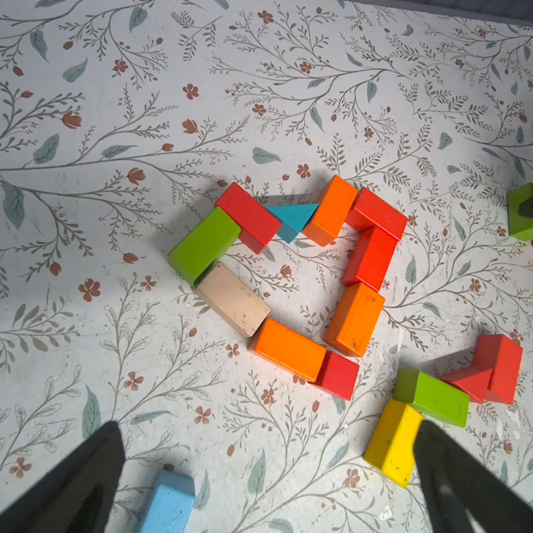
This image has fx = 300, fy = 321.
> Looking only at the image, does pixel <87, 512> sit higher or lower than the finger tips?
lower
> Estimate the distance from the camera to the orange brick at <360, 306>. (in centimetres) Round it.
~28cm
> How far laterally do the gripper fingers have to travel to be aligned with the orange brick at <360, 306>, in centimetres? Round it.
right: 9cm
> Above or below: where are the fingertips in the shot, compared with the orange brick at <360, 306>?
below
